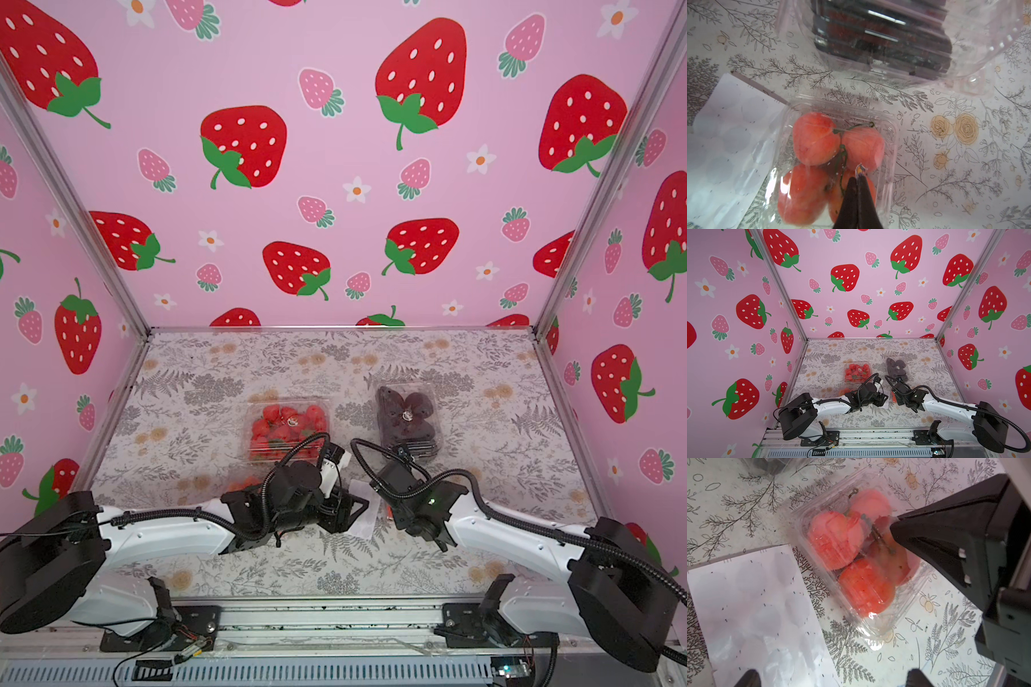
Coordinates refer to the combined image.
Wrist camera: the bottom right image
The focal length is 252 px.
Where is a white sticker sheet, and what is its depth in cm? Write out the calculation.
Position in the image: (757, 613)
Endpoints: (712, 670), (822, 630)
Size in pixels = √((822 − 712)² + (670 − 630)²) = 117 px
Actual size ≈ 7.2 cm
Distance from the camera = focal length × actual size ÷ size in pixels = 252 × 7.2 ÷ 117 = 15.5 cm
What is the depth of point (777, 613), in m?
0.173
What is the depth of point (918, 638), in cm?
22.0
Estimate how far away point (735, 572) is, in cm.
16.9
